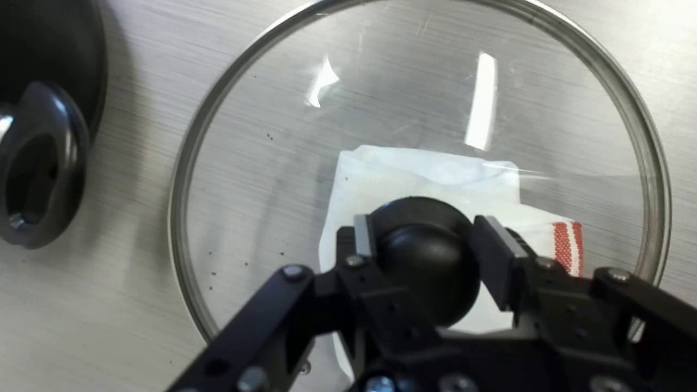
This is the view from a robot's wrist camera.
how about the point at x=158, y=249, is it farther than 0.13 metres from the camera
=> yep
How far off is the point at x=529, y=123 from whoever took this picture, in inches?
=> 9.9
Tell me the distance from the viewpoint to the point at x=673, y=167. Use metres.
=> 0.241
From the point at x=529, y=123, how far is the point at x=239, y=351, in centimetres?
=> 22.7
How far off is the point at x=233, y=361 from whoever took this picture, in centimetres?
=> 8.6
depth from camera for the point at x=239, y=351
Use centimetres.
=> 8.9
